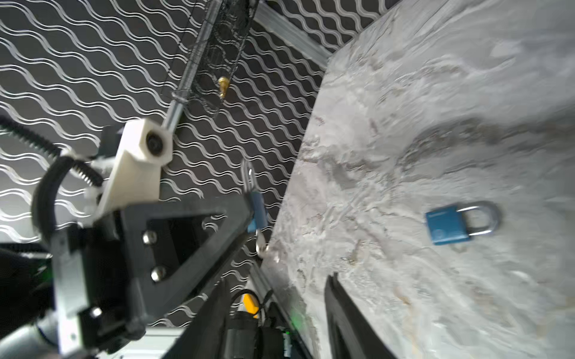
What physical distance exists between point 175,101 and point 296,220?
17.86 inches

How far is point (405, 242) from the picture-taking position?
10.90 inches

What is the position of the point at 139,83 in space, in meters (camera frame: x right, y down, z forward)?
(-0.373, -0.229, 0.542)

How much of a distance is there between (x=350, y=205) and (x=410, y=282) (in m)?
0.153

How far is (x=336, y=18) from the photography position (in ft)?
1.968

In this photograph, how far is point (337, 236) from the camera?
1.282 feet

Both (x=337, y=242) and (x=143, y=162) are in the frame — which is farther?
(x=337, y=242)

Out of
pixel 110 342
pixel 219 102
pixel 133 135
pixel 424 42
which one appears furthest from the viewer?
pixel 219 102

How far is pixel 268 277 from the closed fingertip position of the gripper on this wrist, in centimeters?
53.4

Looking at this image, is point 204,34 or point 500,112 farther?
point 204,34

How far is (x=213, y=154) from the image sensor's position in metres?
0.629

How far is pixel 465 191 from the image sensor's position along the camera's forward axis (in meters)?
0.236

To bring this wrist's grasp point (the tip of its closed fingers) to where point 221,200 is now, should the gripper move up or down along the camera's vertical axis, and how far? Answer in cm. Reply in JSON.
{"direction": "up", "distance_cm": 3.5}

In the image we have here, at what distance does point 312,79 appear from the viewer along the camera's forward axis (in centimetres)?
75.5

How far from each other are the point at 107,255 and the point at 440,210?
1.042ft

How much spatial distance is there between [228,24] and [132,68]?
304mm

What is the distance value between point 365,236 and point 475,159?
0.173m

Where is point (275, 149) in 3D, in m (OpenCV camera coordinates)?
(-0.009, -0.083, 0.707)

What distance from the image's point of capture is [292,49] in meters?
0.721

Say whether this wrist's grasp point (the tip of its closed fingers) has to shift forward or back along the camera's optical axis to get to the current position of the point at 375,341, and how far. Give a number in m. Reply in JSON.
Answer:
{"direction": "back", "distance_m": 0.035}

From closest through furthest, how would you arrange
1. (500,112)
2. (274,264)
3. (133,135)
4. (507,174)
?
(133,135) → (507,174) → (500,112) → (274,264)

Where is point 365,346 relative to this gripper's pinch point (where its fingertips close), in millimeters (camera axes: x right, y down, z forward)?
(27, -4, -36)

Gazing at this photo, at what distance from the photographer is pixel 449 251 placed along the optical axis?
23.1 centimetres

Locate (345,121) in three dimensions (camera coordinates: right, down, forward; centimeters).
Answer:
(16.6, -12.0, 49.0)

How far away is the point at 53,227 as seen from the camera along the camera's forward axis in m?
0.121

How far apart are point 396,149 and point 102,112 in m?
0.679

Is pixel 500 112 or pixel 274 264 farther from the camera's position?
pixel 274 264
